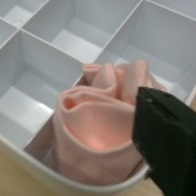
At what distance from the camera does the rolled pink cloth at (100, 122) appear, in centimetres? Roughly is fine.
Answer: Approximately 15 centimetres.
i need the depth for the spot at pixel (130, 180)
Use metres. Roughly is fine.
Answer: Approximately 0.14 metres.
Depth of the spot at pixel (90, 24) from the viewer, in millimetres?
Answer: Approximately 283 millimetres.
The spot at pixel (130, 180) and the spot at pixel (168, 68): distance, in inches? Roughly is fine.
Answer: Approximately 6 inches.
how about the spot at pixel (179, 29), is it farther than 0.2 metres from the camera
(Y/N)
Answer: Y.
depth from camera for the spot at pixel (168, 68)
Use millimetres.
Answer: Approximately 271 millimetres.
